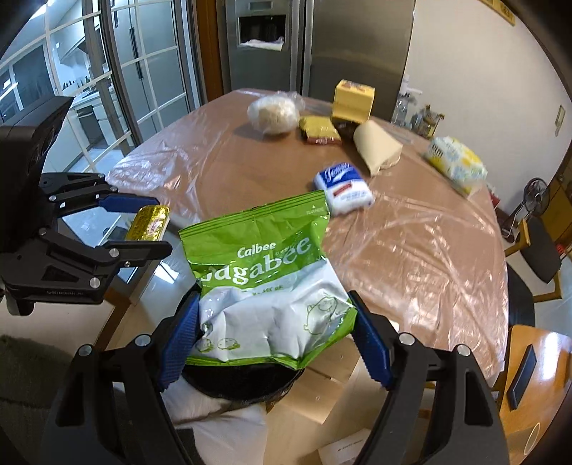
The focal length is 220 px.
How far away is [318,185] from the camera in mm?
253

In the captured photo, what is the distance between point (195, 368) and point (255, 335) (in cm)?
28.3

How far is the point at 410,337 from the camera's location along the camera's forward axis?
0.069m

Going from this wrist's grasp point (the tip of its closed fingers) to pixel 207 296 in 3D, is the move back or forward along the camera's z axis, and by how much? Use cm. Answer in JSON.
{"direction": "back", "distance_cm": 2.7}

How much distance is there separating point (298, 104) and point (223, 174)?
0.636 feet

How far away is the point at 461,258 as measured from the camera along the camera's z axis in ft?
0.686

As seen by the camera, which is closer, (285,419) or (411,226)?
(411,226)

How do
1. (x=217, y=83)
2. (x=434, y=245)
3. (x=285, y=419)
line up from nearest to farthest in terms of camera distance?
(x=434, y=245), (x=285, y=419), (x=217, y=83)

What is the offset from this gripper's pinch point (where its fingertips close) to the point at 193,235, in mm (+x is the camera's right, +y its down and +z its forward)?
(-52, -41, 1)

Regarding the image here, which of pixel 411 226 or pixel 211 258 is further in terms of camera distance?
pixel 411 226

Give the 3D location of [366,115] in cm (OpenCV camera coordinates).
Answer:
(17.3, -24.0, 34.3)

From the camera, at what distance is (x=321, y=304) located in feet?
0.289

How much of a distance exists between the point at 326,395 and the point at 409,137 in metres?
0.632

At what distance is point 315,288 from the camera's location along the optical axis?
89 millimetres

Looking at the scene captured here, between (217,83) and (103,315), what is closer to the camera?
(103,315)

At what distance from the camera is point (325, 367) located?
0.477 meters

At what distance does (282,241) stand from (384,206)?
0.618ft

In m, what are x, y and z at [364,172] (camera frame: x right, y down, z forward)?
(0.129, -0.101, 0.291)

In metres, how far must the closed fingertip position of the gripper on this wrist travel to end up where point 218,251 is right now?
0.047

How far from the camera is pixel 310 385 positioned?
1.483 ft

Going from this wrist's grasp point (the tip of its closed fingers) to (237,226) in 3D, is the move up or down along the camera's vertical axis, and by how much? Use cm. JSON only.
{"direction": "up", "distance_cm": 4.6}

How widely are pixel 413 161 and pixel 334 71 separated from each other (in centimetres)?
75.6

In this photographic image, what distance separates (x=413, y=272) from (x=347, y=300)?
16.2 cm

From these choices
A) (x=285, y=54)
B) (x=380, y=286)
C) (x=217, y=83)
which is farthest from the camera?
(x=217, y=83)

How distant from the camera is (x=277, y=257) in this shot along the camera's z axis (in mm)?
120

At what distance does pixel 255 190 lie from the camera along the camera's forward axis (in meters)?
0.266

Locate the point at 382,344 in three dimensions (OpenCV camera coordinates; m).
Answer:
(0.040, 0.038, 0.068)
